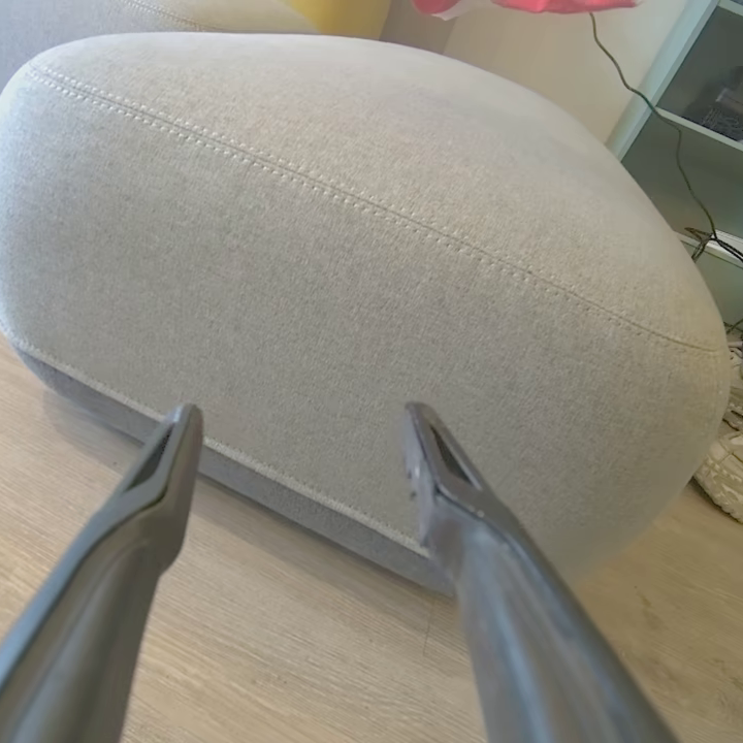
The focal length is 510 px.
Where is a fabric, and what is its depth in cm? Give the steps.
Position in the image: (314, 233)
Edges: (9, 85), (707, 445)
Size in pixels = sqrt((707 - 9)^2 + (445 - 85)^2) = 785 px
Physical size ≈ 51.8 cm
Distance from the camera = focal length * physical size / size in pixels = 510 * 51.8 / 785 = 33.7 cm
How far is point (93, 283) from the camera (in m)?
0.37
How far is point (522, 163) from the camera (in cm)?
34.6
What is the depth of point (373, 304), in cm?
31.4
